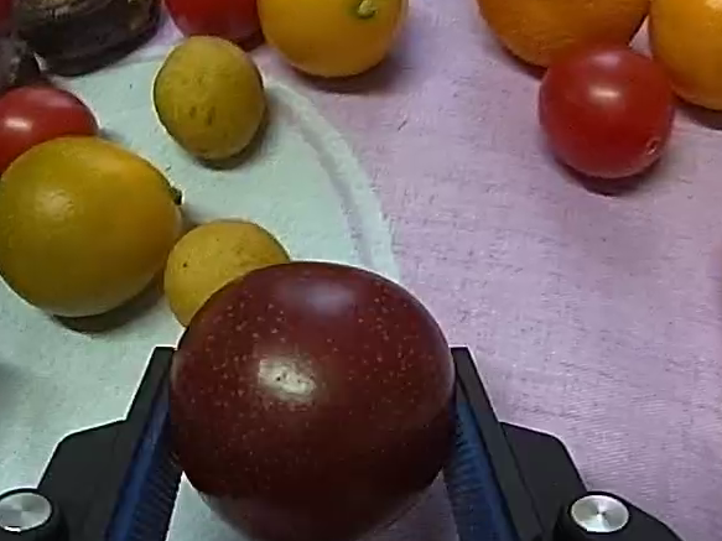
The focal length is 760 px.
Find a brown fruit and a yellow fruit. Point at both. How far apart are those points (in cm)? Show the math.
Brown fruit: pixel (312, 380), depth ≈ 9.2 cm
Yellow fruit: pixel (86, 223), depth ≈ 14.4 cm
Offset across the image ≈ 4.7 cm
Depth offset = 14.4 - 9.2 = 5.2 cm
Straight-line distance = √(offset across the image² + depth offset²) = √(4.7² + 5.2²) = 7.0 cm
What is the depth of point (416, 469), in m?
0.09
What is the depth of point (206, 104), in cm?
17.2
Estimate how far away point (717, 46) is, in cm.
14.9
